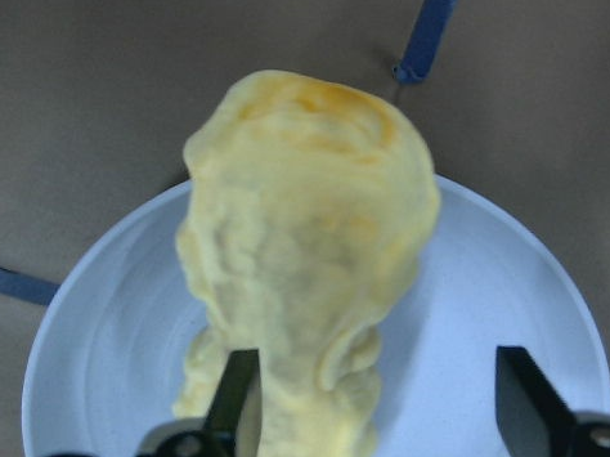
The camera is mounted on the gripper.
### How much more forward travel do the fingers need to be level with the plate seen at [121, 321]? No need to be exact.
Around 5 centimeters.

### Work out how far left or right the plate seen at [121, 321] is from the claw. No need to be exact.
Left: 9 centimeters.

